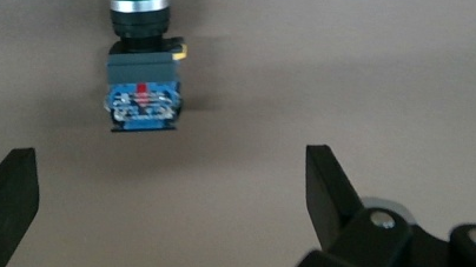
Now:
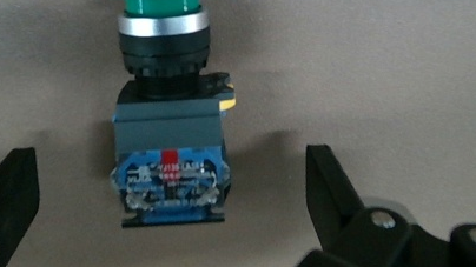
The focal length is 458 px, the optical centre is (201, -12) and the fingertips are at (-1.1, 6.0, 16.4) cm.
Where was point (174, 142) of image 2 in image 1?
[144, 78]
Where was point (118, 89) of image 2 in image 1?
[109, 46]
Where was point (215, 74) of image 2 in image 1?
[172, 38]
